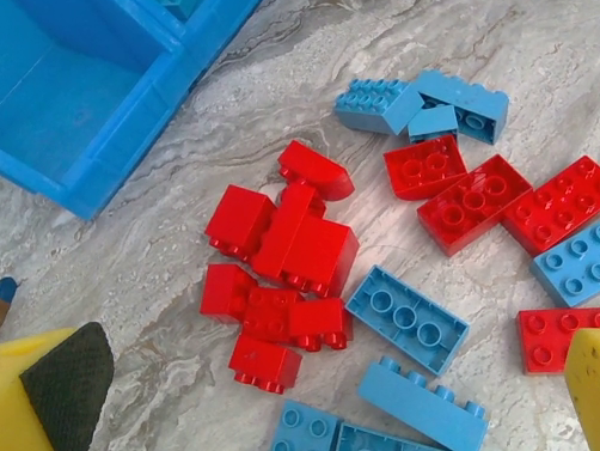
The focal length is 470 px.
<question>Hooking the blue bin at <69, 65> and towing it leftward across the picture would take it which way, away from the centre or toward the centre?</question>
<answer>Away from the centre.</answer>
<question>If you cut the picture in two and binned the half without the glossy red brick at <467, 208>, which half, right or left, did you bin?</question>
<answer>Left.</answer>
